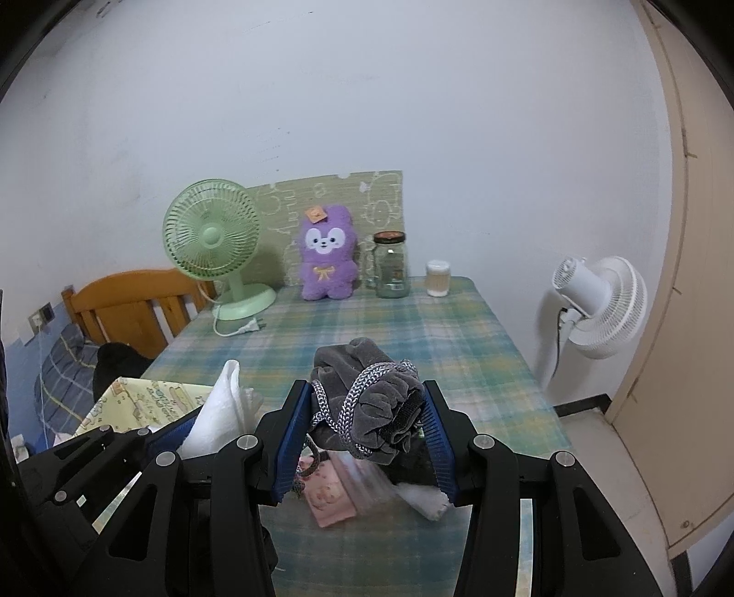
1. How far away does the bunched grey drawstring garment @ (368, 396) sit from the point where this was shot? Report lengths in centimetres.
10.3
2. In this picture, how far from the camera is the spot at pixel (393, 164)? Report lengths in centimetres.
60.2
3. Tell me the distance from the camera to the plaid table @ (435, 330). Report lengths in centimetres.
50.7
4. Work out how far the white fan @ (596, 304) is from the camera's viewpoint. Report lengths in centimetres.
53.3
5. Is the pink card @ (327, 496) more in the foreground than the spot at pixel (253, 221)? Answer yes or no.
yes
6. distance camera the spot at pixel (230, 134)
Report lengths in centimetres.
55.5
